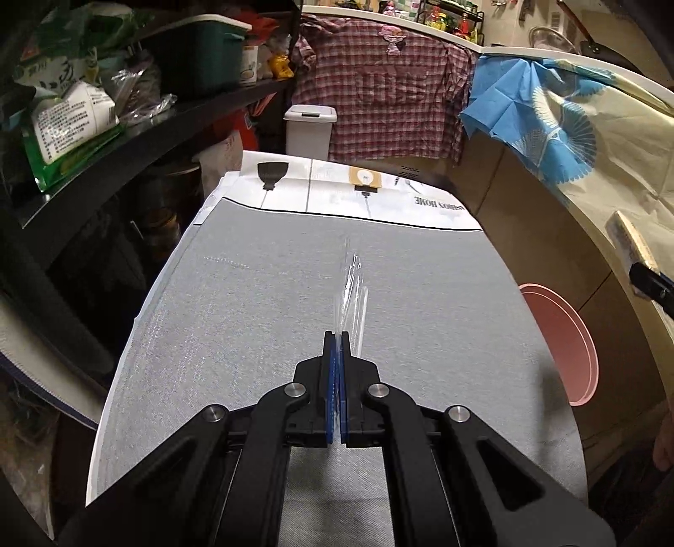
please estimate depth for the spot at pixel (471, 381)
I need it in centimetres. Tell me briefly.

It's roughly 21.3 centimetres from the lens.

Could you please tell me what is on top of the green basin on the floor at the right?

The basin there is pink, not green.

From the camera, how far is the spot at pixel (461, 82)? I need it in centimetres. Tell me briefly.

About 79.2 centimetres from the camera.

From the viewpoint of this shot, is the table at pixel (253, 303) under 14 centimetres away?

nope

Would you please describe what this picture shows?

A black gripper is over a grey cloth-covered surface in a cluttered room, with a dark shelf on the left, a checked cloth hanging at the back and a pink basin on the right.

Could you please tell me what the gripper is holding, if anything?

A piece of clear plastic

